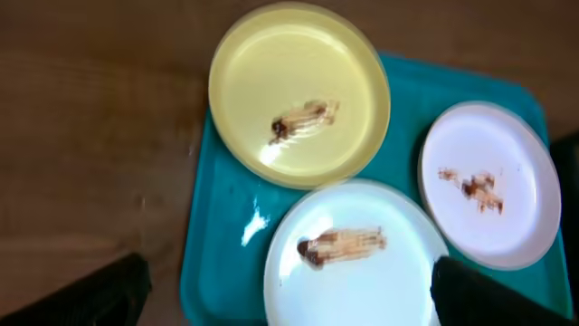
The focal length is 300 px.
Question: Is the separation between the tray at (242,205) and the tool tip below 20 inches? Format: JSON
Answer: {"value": true}

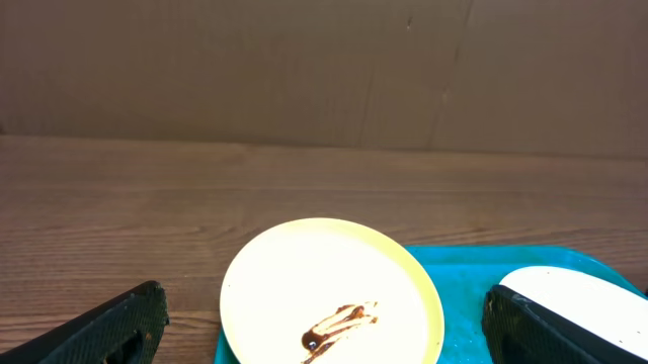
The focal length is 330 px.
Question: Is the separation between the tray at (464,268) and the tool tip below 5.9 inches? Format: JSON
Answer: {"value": false}

